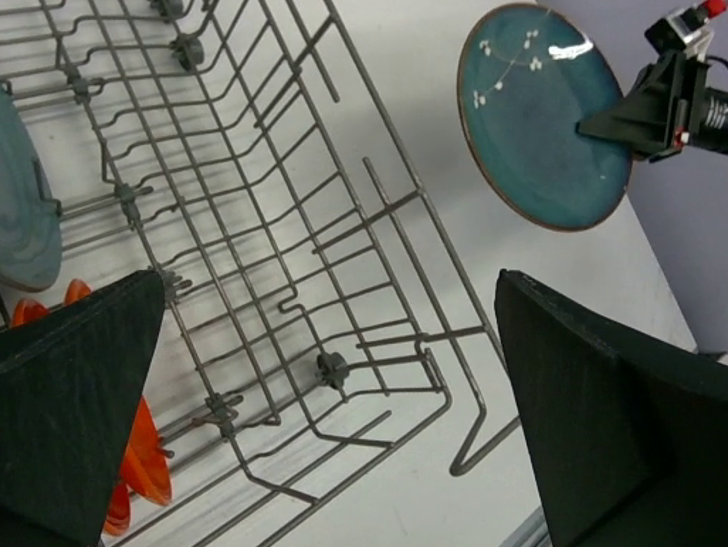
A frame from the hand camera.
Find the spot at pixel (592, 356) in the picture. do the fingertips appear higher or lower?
The fingertips are higher in the picture.
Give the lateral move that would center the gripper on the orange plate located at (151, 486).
I need to move sideways to line up with the orange plate located at (151, 486), and the move is 0.104 m left.
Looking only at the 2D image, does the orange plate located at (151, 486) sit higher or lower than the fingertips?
The orange plate located at (151, 486) is lower in the 2D image.
